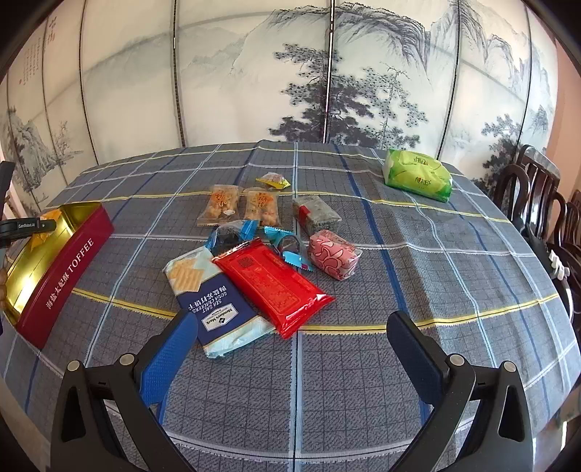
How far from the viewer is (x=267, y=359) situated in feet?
0.53

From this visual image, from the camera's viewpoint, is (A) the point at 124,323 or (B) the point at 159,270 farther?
(B) the point at 159,270

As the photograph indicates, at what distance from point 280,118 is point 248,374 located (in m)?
0.70

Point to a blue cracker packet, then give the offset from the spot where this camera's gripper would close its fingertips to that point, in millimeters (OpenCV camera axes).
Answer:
(217,312), offset (-63, 19, 45)

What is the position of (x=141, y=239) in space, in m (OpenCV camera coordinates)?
(-0.210, -0.009, 0.262)

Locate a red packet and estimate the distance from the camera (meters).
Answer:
(272, 286), 0.195 meters

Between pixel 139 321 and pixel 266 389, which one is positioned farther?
pixel 139 321

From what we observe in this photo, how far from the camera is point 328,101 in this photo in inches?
22.97

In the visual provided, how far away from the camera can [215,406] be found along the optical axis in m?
0.13

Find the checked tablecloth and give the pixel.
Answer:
[399, 363]

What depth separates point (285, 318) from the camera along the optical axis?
0.17 meters

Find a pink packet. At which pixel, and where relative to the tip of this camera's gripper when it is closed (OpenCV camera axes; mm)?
(334, 254), offset (40, -29, 81)

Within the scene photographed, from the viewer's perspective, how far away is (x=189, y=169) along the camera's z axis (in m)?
0.43

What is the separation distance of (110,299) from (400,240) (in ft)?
1.19

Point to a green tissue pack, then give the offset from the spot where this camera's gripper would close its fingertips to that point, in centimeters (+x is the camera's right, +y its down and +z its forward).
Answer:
(417, 174), offset (22.8, -16.7, 21.6)

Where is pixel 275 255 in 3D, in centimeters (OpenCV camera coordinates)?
(-1.6, 0.9, 23.1)

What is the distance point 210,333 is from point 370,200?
12.02 inches

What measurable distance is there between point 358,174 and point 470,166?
784 mm

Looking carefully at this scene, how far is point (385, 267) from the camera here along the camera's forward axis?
238mm

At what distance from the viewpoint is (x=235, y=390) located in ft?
0.46

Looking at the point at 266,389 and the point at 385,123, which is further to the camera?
the point at 385,123

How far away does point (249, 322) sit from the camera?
0.17 meters
